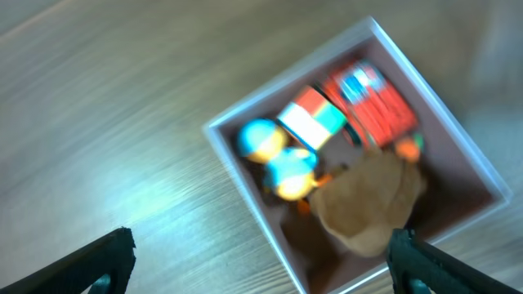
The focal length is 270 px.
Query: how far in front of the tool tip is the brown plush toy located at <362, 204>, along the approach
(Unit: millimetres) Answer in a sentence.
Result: In the gripper's forward direction, the gap from the tips to the brown plush toy located at <362, 204> measures 129 mm.
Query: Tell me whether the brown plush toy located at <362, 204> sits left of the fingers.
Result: No.
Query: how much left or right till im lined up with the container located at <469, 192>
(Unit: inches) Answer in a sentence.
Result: In the left-right direction, the container located at <469, 192> is displaced from the claw by 8.0 in right.
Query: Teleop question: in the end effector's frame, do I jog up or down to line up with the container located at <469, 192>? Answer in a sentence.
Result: In the gripper frame, pointing straight at the container located at <469, 192> requires the gripper to move down.
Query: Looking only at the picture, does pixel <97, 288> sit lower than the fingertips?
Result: Yes.
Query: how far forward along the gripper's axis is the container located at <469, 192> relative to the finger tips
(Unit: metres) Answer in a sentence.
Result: In the pointing direction, the distance still to close between the jaws and the container located at <469, 192> is 0.142 m.
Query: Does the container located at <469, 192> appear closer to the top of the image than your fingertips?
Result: Yes.
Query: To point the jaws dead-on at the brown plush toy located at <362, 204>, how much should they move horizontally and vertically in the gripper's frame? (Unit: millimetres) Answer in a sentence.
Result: Aligning the claw with the brown plush toy located at <362, 204> in the gripper's own frame takes 95 mm right and 85 mm down.
